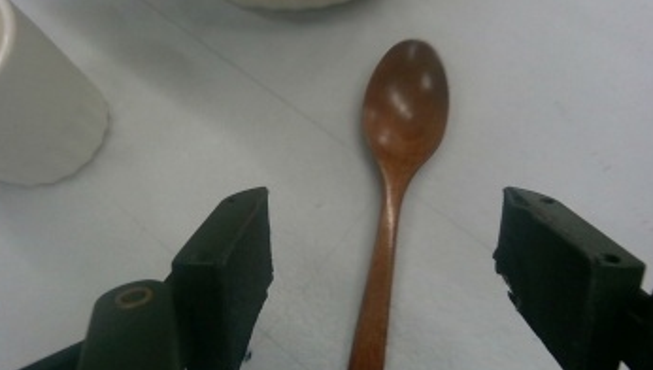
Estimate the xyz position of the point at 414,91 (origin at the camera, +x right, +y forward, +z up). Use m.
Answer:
(0.043, 0.197, 0.045)

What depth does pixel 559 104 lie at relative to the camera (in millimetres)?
208

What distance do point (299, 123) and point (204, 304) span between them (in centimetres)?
14.9

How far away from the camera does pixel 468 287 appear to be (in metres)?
0.183

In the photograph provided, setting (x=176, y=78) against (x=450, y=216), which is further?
(x=176, y=78)

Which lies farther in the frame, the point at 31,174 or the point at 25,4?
the point at 25,4

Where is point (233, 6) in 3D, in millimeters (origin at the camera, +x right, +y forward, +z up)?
(-52, 235, 100)

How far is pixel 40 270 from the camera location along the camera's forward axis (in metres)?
0.193

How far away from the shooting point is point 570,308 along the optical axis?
2.81 inches

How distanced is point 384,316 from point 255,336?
5.7 centimetres

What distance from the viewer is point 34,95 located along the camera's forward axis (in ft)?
0.532

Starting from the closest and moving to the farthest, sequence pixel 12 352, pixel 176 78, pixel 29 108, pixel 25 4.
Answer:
pixel 29 108, pixel 12 352, pixel 176 78, pixel 25 4

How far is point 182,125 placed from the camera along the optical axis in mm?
213

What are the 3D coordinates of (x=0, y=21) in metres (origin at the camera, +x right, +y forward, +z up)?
(-0.128, 0.169, 0.064)

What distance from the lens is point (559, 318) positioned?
0.075m

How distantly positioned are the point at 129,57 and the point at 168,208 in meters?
0.091

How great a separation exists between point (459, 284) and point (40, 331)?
0.187 meters

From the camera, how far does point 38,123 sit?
16.9cm

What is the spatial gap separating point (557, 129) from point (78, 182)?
241 mm

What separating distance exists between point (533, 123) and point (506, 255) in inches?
5.42

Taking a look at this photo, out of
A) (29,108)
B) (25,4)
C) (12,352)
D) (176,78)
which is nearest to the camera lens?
(29,108)

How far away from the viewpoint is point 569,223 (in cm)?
7.9

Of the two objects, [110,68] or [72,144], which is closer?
[72,144]
